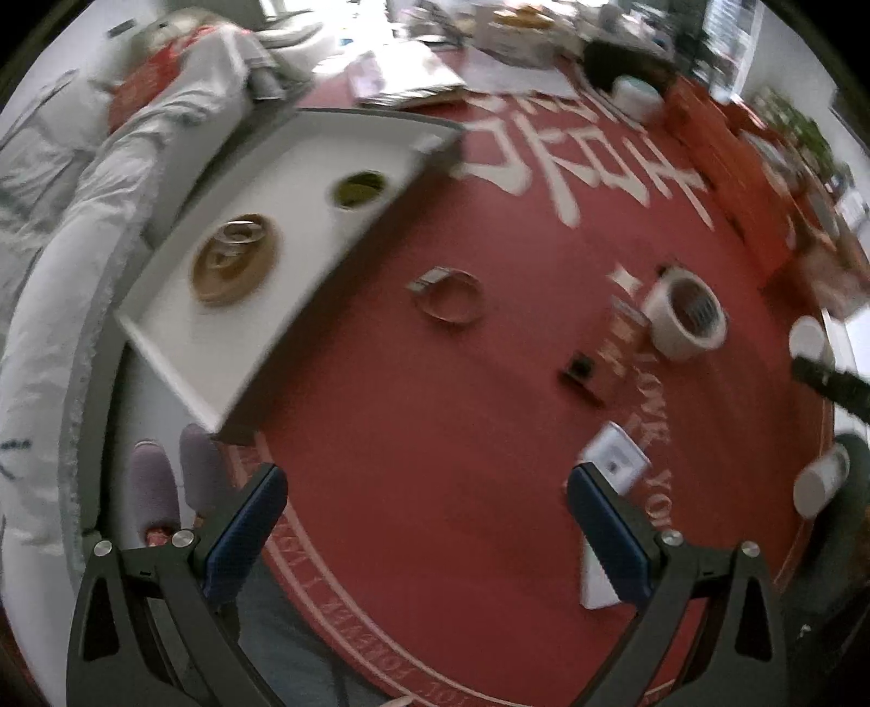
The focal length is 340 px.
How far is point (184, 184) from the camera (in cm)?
74.6
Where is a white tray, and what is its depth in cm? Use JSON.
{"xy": [305, 234], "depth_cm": 23.0}
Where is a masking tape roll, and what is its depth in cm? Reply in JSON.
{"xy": [688, 318], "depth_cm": 18.0}
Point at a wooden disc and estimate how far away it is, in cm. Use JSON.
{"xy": [234, 267], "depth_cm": 21.3}
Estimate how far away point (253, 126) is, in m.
1.156
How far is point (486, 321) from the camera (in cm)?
19.4
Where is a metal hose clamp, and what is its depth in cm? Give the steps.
Pixel: (449, 297)
Endpoints: (407, 286), (485, 305)
Span in pixels = sqrt((485 - 407)^2 + (305 - 286)^2) = 80 px
Physical span: about 4.9 cm
Distance from the camera = focal length * physical span / span in pixels = 340 * 4.9 / 80 = 20.8 cm
